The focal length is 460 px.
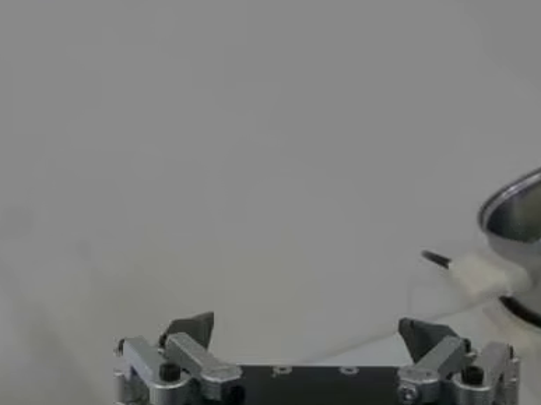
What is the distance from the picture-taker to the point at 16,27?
0.644 m

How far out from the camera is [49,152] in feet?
2.229

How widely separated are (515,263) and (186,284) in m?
0.489

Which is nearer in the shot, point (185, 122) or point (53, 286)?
point (185, 122)

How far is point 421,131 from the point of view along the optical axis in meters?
0.660

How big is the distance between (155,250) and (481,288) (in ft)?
1.587

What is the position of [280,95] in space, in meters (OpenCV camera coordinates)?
(0.014, -0.151, 0.656)

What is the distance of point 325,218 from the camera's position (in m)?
0.692

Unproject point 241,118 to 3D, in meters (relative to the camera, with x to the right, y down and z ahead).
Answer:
(-0.042, -0.120, 0.664)

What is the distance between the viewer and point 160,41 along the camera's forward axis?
0.645 m

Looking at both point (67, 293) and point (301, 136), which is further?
point (67, 293)

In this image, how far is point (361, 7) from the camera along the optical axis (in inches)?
24.73

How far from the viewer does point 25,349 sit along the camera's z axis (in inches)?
29.47

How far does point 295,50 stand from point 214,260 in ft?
1.082

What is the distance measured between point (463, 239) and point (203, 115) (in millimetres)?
431

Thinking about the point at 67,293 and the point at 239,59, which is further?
the point at 67,293

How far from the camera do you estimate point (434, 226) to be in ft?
2.261

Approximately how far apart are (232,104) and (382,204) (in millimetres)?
264

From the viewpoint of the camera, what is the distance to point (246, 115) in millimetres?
663

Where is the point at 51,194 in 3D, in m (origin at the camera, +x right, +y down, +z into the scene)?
(-0.327, -0.011, 0.693)

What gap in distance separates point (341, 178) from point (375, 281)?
6.78 inches
